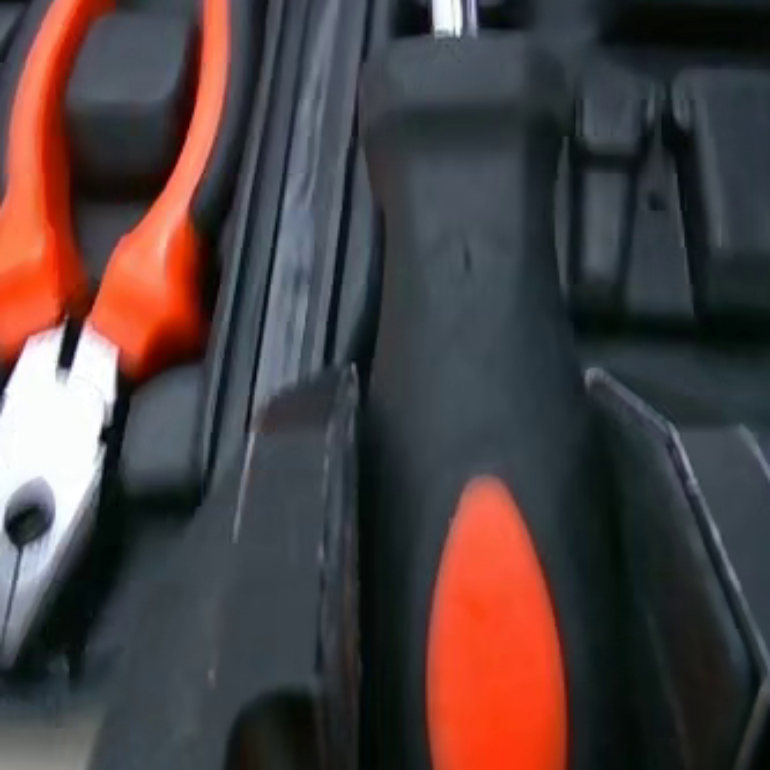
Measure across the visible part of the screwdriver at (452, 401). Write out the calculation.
True size ≈ 2.0 cm
Opposite edges: (365, 410), (584, 390)
Size in the image = √((584 - 365)² + (410 - 390)²) = 220 px
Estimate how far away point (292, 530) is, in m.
0.063
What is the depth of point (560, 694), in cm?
6.7
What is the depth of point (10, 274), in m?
0.135
